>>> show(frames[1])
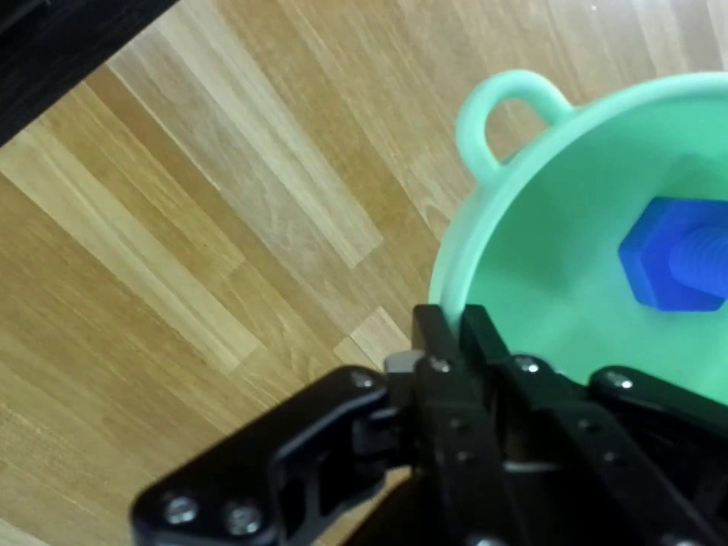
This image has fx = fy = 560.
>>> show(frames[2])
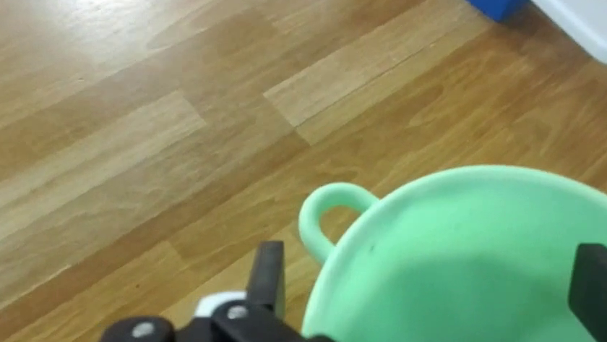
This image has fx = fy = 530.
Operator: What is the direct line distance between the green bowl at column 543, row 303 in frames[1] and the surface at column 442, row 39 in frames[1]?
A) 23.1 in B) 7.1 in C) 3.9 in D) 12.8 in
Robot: B) 7.1 in
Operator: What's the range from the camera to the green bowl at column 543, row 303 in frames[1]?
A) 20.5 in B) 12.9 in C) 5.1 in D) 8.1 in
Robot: D) 8.1 in
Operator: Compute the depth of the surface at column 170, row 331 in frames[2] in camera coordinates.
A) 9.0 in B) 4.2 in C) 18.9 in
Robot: B) 4.2 in
